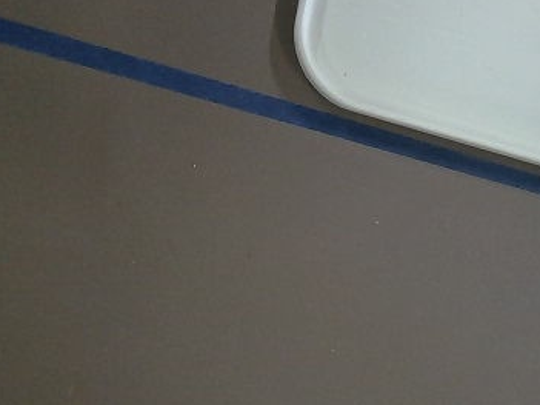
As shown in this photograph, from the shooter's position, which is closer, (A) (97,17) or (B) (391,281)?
(A) (97,17)

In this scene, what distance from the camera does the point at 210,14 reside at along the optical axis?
12.80 inches

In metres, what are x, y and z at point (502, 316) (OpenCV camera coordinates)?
(0.120, 0.059, 0.356)

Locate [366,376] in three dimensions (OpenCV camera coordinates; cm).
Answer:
(4.6, 8.3, 33.5)

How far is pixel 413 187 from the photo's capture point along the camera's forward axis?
0.346 m

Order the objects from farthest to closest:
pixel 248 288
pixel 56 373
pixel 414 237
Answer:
pixel 414 237, pixel 248 288, pixel 56 373

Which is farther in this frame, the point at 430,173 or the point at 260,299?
the point at 430,173

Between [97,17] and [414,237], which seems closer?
[97,17]

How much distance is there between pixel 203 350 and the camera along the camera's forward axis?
0.316 m

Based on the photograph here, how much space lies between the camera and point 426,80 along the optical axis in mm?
350

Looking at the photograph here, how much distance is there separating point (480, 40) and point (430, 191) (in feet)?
0.271

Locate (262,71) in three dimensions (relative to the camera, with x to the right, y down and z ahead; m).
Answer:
(-0.003, -0.059, 0.330)

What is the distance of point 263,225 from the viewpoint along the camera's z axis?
32.6 centimetres

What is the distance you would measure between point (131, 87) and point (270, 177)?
2.77 inches

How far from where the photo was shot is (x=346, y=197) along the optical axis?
13.27 inches

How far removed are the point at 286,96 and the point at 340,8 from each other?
50 mm

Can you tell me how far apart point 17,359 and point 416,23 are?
0.772ft

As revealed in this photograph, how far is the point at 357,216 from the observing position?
1.109ft

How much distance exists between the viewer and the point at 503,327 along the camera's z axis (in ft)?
1.168

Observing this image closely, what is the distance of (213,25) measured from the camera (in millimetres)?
325

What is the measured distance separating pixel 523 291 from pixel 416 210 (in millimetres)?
76

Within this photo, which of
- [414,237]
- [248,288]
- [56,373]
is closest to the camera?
[56,373]

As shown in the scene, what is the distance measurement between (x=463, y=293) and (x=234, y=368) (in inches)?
4.76
